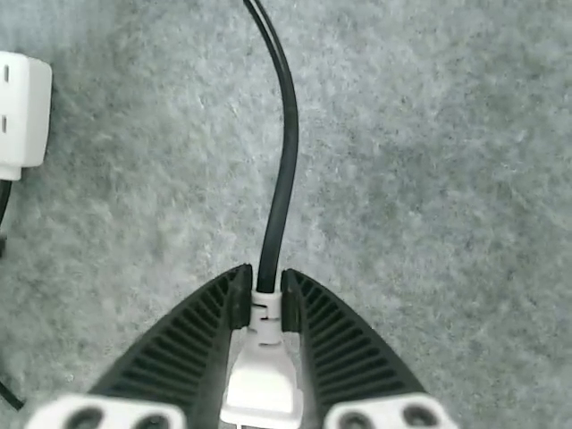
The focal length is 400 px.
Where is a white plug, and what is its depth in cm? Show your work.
Position in the image: (24, 75)
Endpoints: (25, 56), (25, 166)
Size in the image = 166 - 56 = 110 px
Real size ~ 5.3 cm
Distance from the camera = focal length * real size / size in the image = 400 * 5.3 / 110 = 19.3 cm
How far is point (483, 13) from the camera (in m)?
0.203
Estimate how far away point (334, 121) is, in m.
0.206
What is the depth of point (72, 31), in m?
0.207
